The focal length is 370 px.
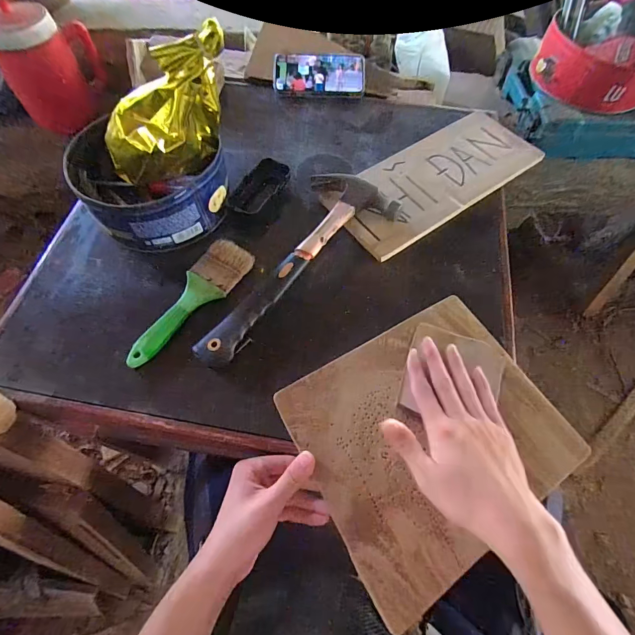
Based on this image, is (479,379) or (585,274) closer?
(479,379)

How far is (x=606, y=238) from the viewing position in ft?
3.766

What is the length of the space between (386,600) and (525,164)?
607 mm

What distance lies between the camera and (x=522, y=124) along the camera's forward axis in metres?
0.799

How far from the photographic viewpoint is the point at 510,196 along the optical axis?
2.945ft

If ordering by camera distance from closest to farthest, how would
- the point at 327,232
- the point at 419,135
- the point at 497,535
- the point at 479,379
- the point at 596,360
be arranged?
the point at 497,535, the point at 479,379, the point at 327,232, the point at 419,135, the point at 596,360

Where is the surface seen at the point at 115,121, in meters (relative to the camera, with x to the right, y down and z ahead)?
(-0.245, -0.237, 0.451)

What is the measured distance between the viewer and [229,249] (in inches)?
19.36

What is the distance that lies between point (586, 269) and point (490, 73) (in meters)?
0.678

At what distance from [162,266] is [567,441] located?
51.8cm

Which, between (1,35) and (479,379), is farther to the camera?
(1,35)

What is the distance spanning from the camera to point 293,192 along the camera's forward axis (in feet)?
1.815

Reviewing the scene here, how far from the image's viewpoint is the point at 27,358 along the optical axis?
0.437 metres

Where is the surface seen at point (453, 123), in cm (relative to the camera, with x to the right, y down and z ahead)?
(22.8, -32.4, 62.3)

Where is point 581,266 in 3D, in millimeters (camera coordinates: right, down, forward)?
(854, -165, 1203)

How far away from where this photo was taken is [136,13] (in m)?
0.922

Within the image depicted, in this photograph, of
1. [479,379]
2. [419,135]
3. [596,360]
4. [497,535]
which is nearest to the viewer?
[497,535]

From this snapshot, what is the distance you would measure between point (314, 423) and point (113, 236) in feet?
1.177

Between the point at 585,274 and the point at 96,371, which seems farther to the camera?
the point at 585,274

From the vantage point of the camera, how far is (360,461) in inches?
14.66

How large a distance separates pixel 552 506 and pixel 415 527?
29.8 centimetres

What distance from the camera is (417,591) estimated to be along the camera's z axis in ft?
1.061

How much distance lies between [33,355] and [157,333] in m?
0.148
